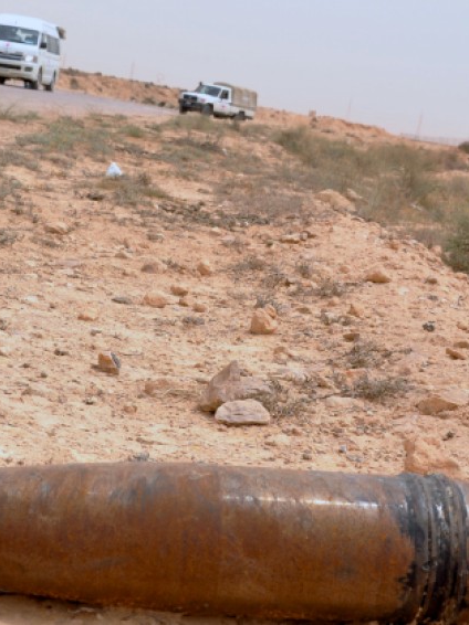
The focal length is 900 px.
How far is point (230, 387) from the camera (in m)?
3.86
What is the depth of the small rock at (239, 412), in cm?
368.9
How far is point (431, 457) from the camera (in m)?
3.38
